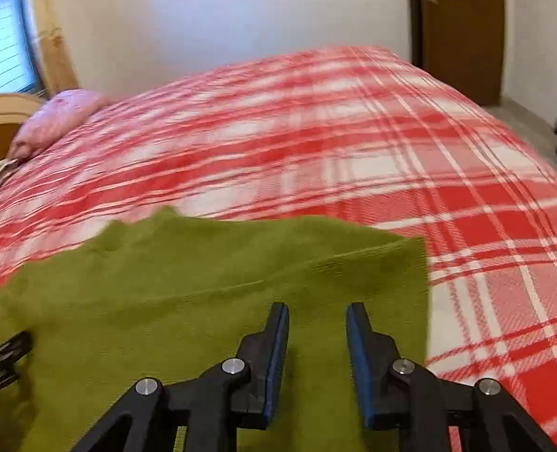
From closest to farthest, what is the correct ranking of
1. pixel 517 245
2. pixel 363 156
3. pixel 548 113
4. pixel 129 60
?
pixel 517 245 < pixel 363 156 < pixel 548 113 < pixel 129 60

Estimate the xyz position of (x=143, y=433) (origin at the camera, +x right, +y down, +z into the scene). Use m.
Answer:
(-0.034, 0.049, 0.051)

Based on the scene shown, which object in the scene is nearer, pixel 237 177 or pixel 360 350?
pixel 360 350

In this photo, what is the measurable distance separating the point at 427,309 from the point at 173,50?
2.362 meters

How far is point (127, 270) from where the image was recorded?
0.704 ft

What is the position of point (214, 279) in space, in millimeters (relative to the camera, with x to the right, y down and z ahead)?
(-43, 35, 185)

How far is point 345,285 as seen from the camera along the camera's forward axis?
5.88 inches

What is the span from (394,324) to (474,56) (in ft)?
8.174

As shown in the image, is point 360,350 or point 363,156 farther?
point 363,156

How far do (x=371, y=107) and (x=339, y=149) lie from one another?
14.3 cm

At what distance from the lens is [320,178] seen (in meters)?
0.265

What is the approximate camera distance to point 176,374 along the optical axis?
5.52 inches

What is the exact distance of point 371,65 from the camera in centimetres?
61.3

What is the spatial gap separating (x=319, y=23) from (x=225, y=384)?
2234 mm

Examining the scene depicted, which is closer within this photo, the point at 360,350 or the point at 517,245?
the point at 360,350

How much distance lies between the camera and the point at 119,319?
0.586ft

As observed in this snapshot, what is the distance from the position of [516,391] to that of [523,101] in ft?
8.679

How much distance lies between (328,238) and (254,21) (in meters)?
2.140

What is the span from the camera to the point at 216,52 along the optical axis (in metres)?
1.856

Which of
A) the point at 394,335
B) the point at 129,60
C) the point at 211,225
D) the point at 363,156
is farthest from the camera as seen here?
the point at 129,60

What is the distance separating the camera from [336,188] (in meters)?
0.247

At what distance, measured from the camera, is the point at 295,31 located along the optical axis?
1.755m

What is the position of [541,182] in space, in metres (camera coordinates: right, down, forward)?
(0.252, -0.046, 0.193)
